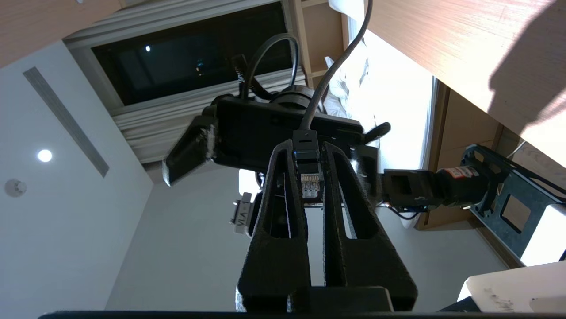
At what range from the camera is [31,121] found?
2042 mm

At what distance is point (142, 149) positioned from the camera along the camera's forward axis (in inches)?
126.79

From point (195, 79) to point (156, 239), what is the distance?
1.60 m

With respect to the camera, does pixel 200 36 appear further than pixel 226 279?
Yes

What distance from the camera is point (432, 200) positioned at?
1.926 ft

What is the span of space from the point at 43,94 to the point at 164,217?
4.679ft

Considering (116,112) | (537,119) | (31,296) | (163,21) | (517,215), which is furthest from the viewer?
(116,112)

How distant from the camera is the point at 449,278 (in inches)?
69.20

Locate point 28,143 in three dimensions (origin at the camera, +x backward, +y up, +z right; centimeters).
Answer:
(-198.5, 12.2, -179.4)

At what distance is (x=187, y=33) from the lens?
2594 mm

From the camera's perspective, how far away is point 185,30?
2582 mm

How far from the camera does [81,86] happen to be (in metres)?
2.60

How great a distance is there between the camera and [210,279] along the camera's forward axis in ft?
7.11

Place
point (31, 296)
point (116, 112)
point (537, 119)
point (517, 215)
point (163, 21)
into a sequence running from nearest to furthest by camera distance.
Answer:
point (537, 119) < point (517, 215) < point (31, 296) < point (163, 21) < point (116, 112)

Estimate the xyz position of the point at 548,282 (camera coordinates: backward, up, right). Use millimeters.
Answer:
(-351, -152, 333)

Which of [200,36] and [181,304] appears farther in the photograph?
[200,36]

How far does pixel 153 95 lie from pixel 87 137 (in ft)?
2.48

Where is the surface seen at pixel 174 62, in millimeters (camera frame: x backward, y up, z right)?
(-2737, 949, -1053)

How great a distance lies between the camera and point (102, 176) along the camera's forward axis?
102.25 inches

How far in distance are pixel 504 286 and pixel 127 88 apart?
331.8 cm

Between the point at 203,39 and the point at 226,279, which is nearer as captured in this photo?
the point at 226,279

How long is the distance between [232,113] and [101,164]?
290.9cm

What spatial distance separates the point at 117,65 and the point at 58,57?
1.572 feet
